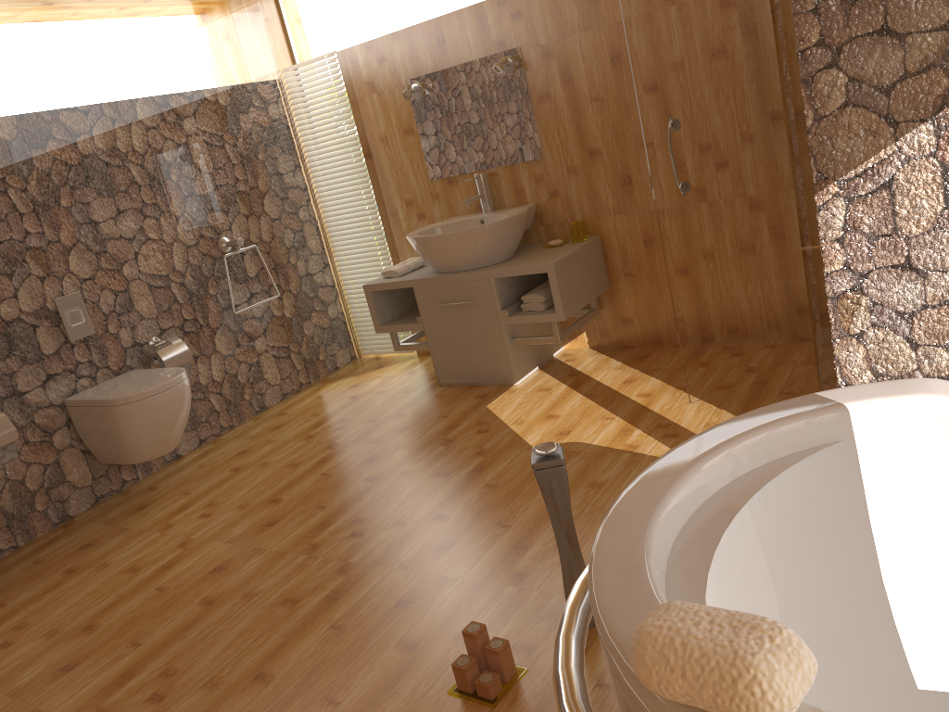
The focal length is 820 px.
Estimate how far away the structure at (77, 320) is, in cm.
365.6
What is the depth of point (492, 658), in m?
1.854
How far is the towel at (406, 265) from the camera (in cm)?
433.5
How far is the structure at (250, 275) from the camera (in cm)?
434.0
